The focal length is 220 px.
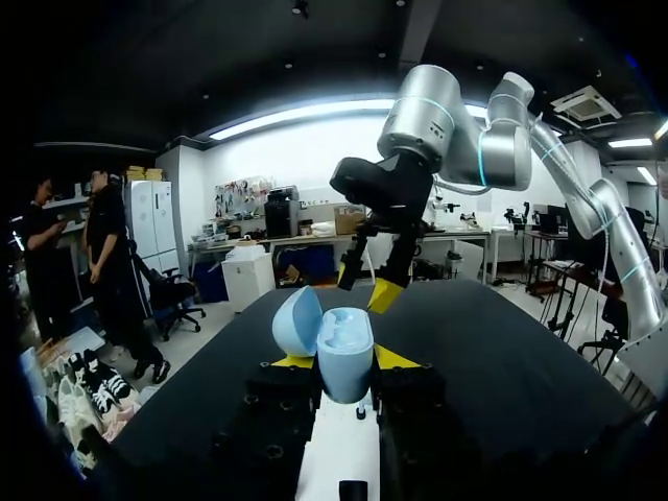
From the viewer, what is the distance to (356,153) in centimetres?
290.9

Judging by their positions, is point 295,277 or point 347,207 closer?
point 347,207

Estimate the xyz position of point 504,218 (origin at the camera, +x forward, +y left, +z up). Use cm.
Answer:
(269.0, -235.4, 67.2)

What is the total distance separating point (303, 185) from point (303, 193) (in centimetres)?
14.5

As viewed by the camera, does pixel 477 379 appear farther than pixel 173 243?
No

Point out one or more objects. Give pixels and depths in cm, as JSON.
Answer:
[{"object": "open earbud case", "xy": [343, 354], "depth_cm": 8.7}]

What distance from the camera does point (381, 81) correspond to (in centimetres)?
220.6

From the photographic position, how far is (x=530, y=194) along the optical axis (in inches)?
102.88

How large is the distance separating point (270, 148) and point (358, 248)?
3.44 metres

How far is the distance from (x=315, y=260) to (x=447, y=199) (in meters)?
1.92

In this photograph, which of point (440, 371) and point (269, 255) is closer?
point (440, 371)

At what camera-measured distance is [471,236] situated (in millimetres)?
2073

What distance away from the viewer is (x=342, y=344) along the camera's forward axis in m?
0.09

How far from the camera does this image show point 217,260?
10.303 ft

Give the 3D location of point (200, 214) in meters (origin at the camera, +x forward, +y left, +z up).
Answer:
(3.140, 2.579, 0.843)

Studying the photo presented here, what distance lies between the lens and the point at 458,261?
2.63 meters

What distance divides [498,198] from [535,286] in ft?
4.86

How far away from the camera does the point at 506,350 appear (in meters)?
0.28
